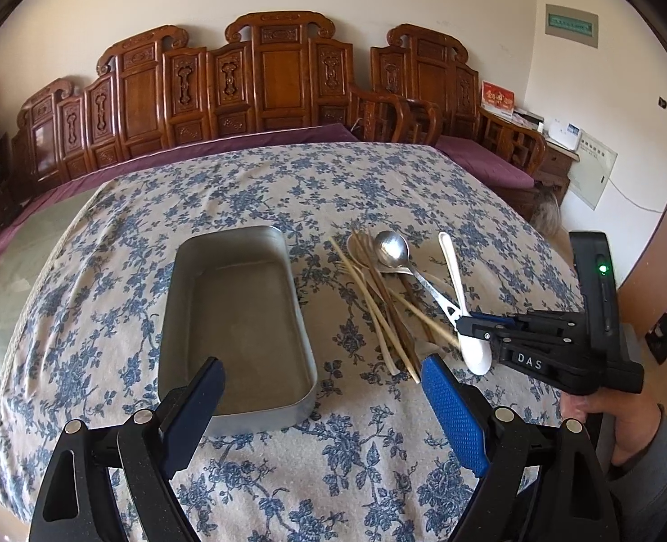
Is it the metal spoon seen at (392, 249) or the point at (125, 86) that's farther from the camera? The point at (125, 86)
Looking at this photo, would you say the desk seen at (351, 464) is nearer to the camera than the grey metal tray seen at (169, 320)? Yes
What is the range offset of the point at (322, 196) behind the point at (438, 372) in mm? Roughly 374 millimetres
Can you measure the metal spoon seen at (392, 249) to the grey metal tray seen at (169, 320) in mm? Roughly 262 millimetres
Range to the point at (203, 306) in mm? Roughly 285 millimetres
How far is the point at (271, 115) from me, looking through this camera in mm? Roughly 1151 millimetres
